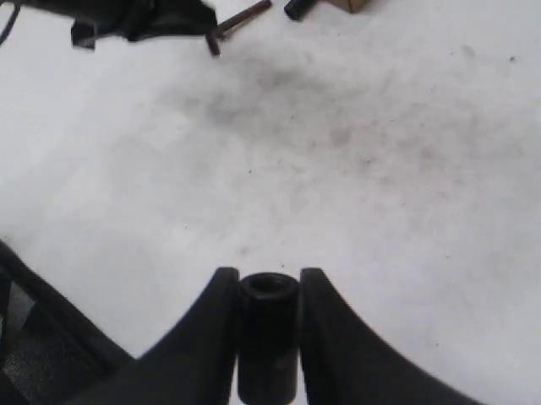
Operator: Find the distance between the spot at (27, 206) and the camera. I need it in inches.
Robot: 18.2 inches
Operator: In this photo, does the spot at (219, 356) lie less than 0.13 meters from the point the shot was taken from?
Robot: Yep
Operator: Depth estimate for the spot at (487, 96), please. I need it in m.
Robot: 0.346 meters
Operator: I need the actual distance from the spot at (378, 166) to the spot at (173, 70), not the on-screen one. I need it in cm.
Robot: 26.8 centimeters
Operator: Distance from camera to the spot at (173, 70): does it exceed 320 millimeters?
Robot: Yep
